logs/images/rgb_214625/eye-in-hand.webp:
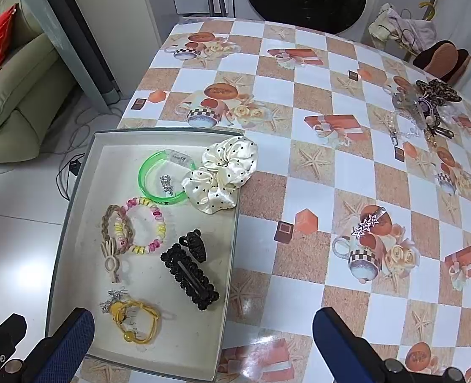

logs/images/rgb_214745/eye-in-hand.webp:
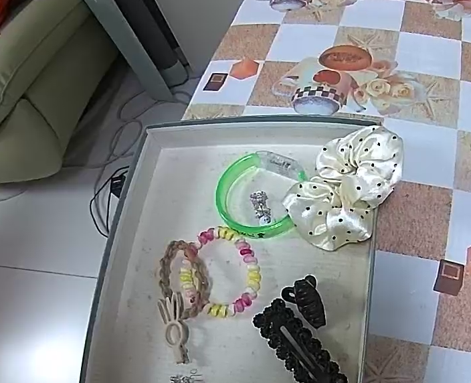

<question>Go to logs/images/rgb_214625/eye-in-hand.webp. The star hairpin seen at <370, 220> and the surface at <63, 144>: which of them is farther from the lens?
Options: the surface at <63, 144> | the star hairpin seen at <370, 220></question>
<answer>the surface at <63, 144></answer>
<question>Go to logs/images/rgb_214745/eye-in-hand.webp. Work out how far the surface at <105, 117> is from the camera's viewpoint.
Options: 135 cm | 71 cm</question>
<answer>135 cm</answer>
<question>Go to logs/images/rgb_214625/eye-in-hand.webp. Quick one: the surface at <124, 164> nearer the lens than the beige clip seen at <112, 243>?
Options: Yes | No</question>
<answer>No</answer>
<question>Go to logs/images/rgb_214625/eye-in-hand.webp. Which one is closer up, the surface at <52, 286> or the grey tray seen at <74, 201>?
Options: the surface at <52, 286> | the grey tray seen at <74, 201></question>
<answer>the surface at <52, 286></answer>
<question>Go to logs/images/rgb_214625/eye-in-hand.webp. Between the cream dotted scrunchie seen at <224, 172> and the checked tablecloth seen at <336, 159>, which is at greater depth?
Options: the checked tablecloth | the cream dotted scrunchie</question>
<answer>the checked tablecloth</answer>
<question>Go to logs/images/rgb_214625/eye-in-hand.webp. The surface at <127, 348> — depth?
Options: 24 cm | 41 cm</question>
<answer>24 cm</answer>
